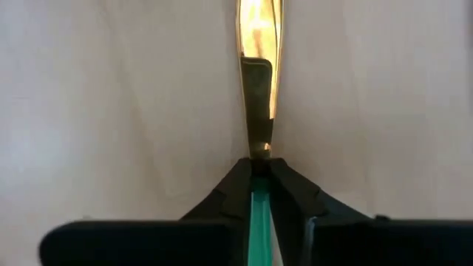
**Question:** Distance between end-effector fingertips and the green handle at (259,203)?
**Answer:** Approximately 15 mm.

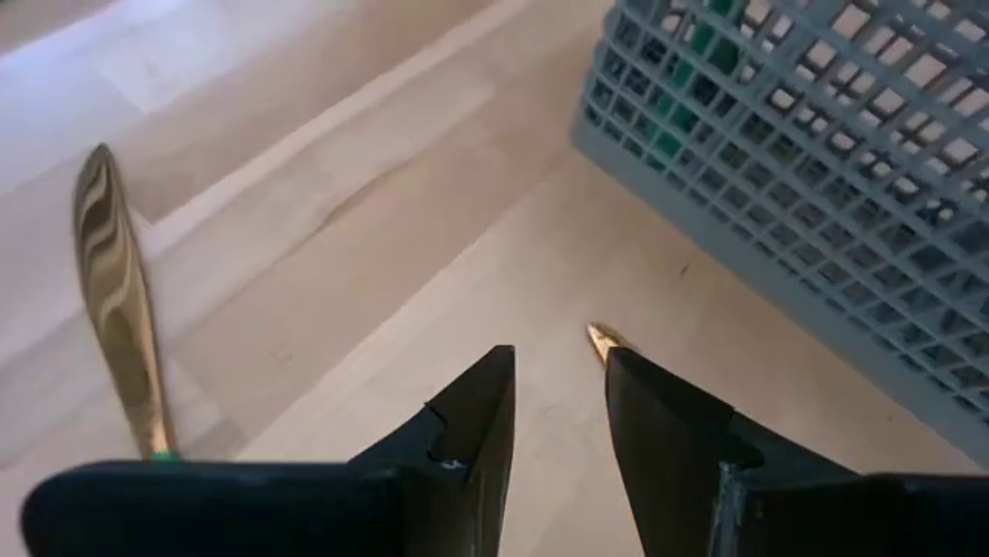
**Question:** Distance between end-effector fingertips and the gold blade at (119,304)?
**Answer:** Approximately 167 mm.

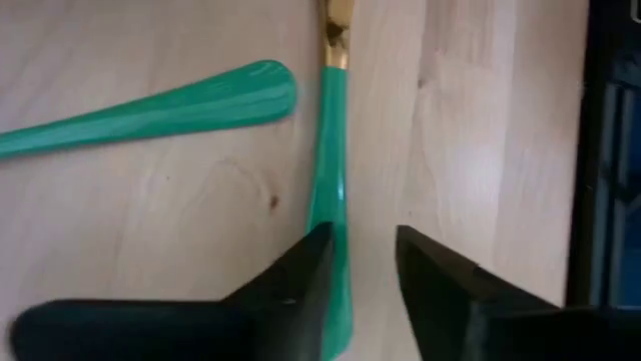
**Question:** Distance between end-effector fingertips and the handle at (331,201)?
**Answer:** Approximately 17 mm.

